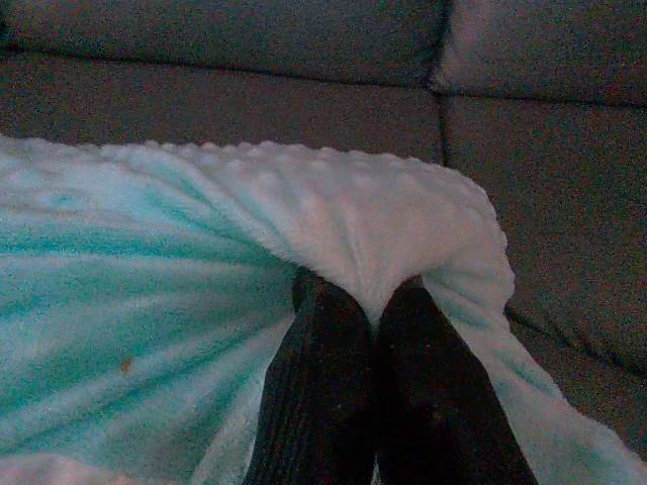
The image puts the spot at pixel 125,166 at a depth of 11.4 cm.
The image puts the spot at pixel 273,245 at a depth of 9.2 cm.
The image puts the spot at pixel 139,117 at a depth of 42.6 cm.
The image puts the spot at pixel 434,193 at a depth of 11.4 cm.
